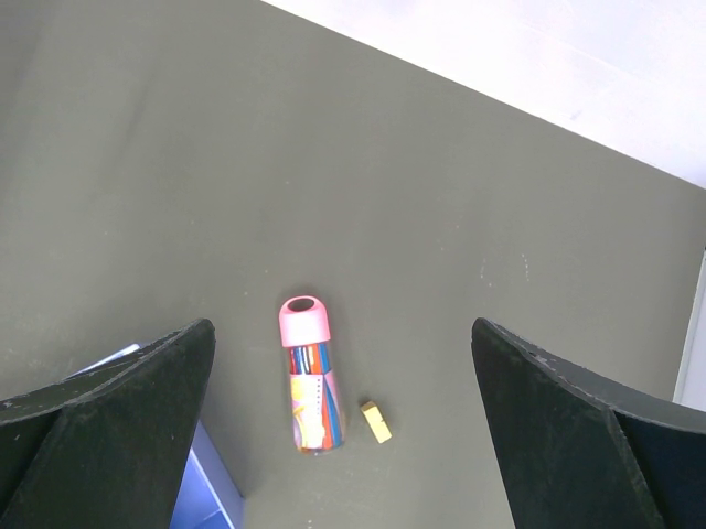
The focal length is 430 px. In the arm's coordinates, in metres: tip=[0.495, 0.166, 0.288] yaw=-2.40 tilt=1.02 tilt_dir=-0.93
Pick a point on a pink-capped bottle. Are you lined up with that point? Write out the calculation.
Pink-capped bottle: pixel (305, 331)
Where the gripper would land if lowered vertically: (300, 328)
Offset right in the picture ≈ 0.004 m
Offset up in the picture ≈ -0.002 m
Picture right, in the arm's axes = (cos(yaw), sin(yaw)) = (cos(-2.40), sin(-2.40)) = (-0.737, -0.675)
Picture up, in the arm's axes = (-sin(yaw), cos(yaw)) = (0.675, -0.737)
Move = offset right * picture right + offset up * picture up = 0.004 * (-0.737, -0.675) + (-0.002) * (0.675, -0.737) = (-0.004, -0.001) m
Goal = tip + move = (0.495, 0.166) + (-0.004, -0.001) = (0.491, 0.165) m
Length of the move = sqrt((-0.004)^2 + (-0.001)^2) = 0.004 m
Lined up (within 0.02 m)? 0.004 < 0.02, so yes
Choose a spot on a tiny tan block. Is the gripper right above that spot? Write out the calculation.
Tiny tan block: pixel (371, 412)
Where the gripper would land if lowered vertically: (300, 328)
Offset right in the picture ≈ 0.067 m
Offset up in the picture ≈ -0.075 m
Picture right, in the arm's axes = (cos(yaw), sin(yaw)) = (cos(-2.40), sin(-2.40)) = (-0.737, -0.675)
Picture up, in the arm's axes = (-sin(yaw), cos(yaw)) = (0.675, -0.737)
Move = offset right * picture right + offset up * picture up = 0.067 * (-0.737, -0.675) + (-0.075) * (0.675, -0.737) = (-0.100, 0.010) m
Goal = tip + move = (0.495, 0.166) + (-0.100, 0.010) = (0.395, 0.176) m
Length of the move = sqrt((-0.100)^2 + 0.010^2) = 0.100 m
Lined up (within 0.02 m)? 0.100 >= 0.02, so no
